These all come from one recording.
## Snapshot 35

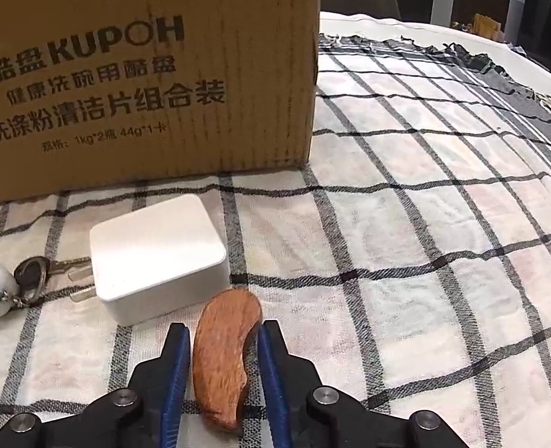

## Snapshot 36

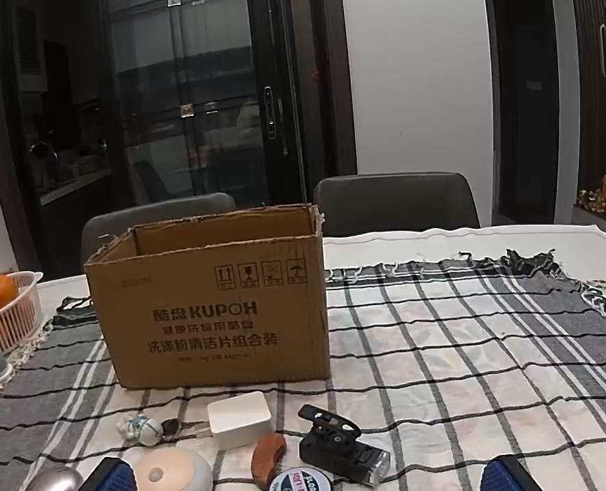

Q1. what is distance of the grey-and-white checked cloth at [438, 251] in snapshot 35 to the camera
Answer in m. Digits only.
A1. 0.165

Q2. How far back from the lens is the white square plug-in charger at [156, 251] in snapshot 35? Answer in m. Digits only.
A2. 0.130

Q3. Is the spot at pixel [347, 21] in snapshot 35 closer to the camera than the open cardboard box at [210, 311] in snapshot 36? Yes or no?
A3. no

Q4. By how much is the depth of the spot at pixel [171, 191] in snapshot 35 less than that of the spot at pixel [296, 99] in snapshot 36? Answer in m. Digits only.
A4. 1.490

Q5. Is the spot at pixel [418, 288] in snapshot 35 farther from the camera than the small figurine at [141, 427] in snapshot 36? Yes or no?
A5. no

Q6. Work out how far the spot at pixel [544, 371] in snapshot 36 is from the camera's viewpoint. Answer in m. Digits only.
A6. 0.383

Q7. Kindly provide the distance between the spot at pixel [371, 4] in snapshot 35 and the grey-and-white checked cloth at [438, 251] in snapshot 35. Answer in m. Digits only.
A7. 0.672

